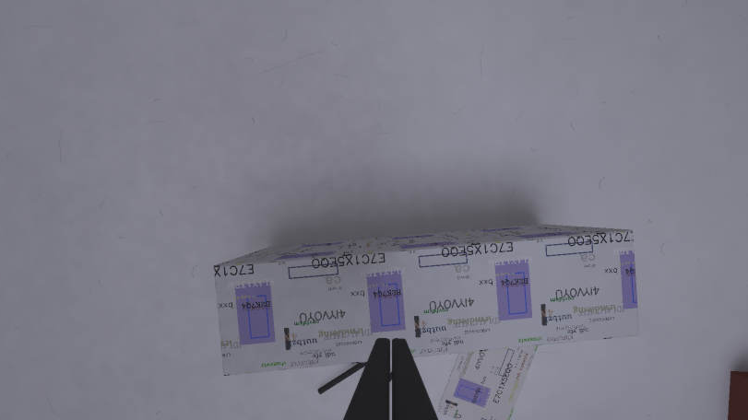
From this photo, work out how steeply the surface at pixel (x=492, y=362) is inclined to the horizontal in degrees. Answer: About 0 degrees.
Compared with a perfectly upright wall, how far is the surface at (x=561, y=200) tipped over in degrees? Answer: About 90 degrees.
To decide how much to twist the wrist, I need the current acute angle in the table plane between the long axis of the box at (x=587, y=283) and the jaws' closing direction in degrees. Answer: About 5 degrees.
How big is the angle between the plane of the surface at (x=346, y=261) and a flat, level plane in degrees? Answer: About 1 degree.
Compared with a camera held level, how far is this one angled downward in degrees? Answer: About 89 degrees.
